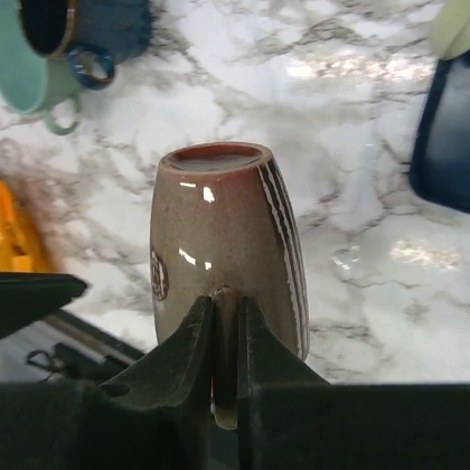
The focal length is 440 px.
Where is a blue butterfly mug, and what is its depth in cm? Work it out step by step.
Location: (91, 21)
Edge pixels: (25, 33), (150, 33)
Size in pixels = 150 - 25 = 125 px
True size ≈ 9.1 cm
Distance from the camera = focal length · true size / size in pixels = 440 · 9.1 / 125 = 32.0 cm
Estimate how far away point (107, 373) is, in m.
0.503
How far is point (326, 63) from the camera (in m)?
0.278
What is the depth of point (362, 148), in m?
0.279
